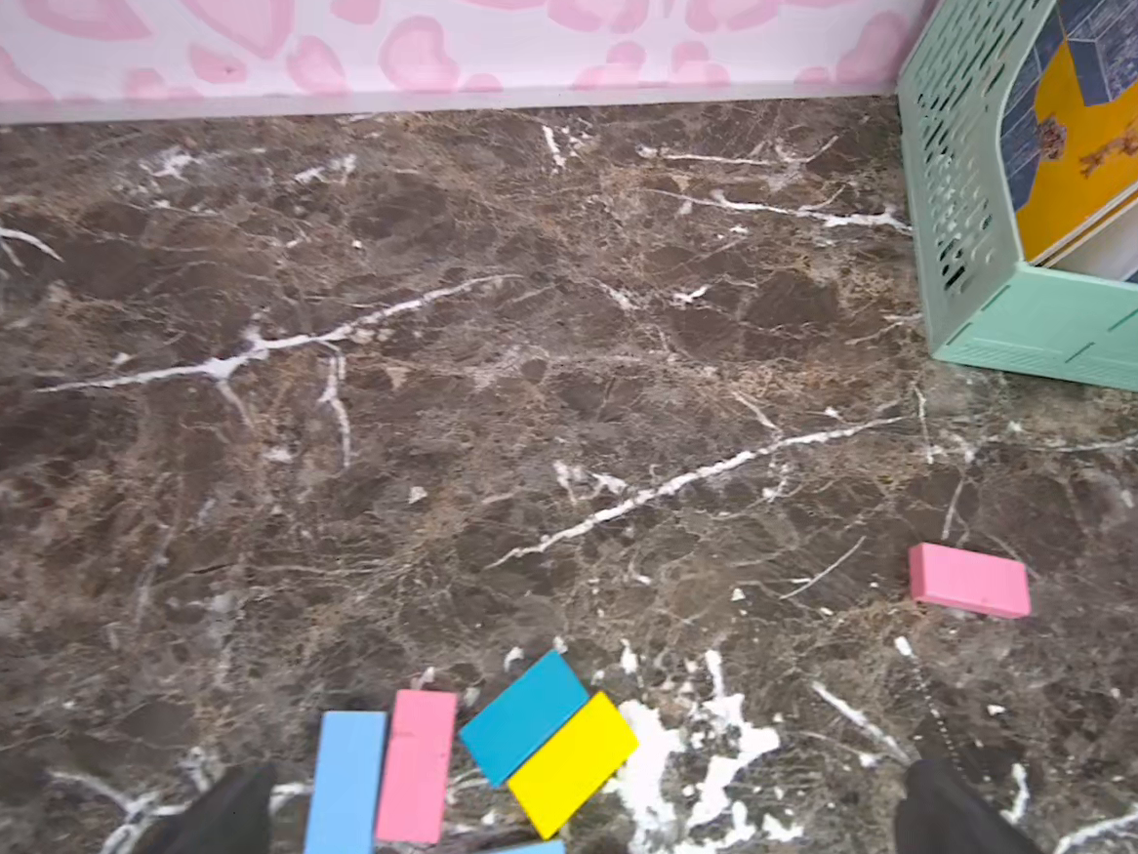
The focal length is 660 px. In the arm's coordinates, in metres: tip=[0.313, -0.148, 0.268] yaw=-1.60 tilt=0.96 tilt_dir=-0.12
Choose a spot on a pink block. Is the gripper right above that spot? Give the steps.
Pink block: pixel (960, 580)
Where the gripper would land: (520, 801)
Error right in the picture ≈ 0.244 m
Error up in the picture ≈ 0.103 m
Picture right, in the arm's axes = (cos(yaw), sin(yaw)) = (cos(-1.60), sin(-1.60)) = (-0.029, -1.000)
Picture up, in the arm's axes = (-sin(yaw), cos(yaw)) = (1.000, -0.029)
Move = error right * picture right + error up * picture up = 0.244 * (-0.029, -1.000) + 0.103 * (1.000, -0.029) = (0.096, -0.247) m
New position = tip + move = (0.313, -0.148) + (0.096, -0.247) = (0.409, -0.395) m
Distance to move = sqrt(0.096^2 + (-0.247)^2) = 0.265 m
Lined up (within 0.02 m)? 0.265 >= 0.02, so no
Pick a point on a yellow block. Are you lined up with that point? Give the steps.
Yellow block: pixel (563, 775)
Where the gripper would land: (520, 801)
Error right in the picture ≈ 0.021 m
Error up in the picture ≈ 0.011 m
Picture right, in the arm's axes = (cos(yaw), sin(yaw)) = (cos(-1.60), sin(-1.60)) = (-0.029, -1.000)
Picture up, in the arm's axes = (-sin(yaw), cos(yaw)) = (1.000, -0.029)
Move = error right * picture right + error up * picture up = 0.021 * (-0.029, -1.000) + 0.011 * (1.000, -0.029) = (0.010, -0.021) m
New position = tip + move = (0.313, -0.148) + (0.010, -0.021) = (0.323, -0.169) m
Distance to move = sqrt(0.010^2 + (-0.021)^2) = 0.023 m
Lined up (within 0.02 m)? 0.023 >= 0.02, so no
